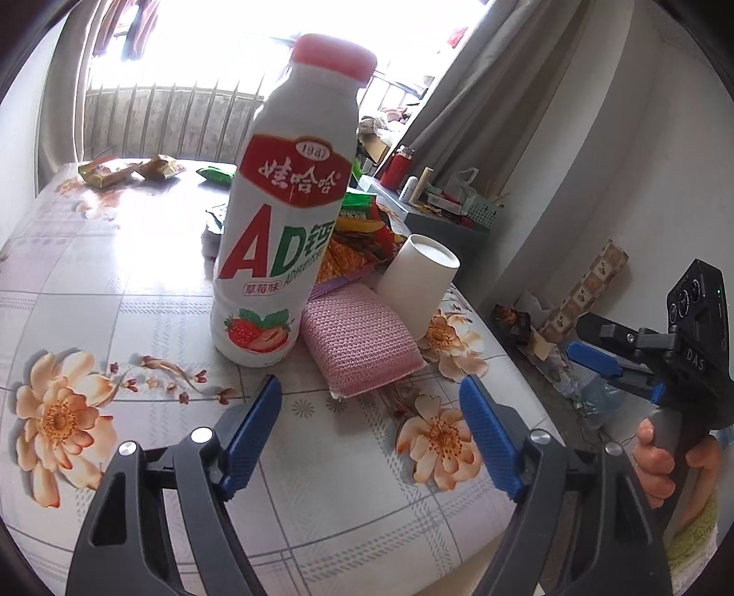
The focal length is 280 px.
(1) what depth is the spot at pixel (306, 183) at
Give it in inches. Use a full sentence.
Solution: Measured from the camera, the spot at pixel (306, 183) is 4.2 inches away.
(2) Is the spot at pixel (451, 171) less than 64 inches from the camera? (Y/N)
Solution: Y
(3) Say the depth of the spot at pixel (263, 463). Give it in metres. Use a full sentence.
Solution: The depth of the spot at pixel (263, 463) is 0.134 metres.
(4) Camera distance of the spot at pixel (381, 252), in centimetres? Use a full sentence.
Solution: In this image, the depth of the spot at pixel (381, 252) is roughly 29.1 centimetres.
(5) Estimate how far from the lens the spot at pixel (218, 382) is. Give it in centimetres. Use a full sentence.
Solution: The distance between the lens and the spot at pixel (218, 382) is 16.0 centimetres.
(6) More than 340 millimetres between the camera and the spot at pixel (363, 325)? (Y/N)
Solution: N
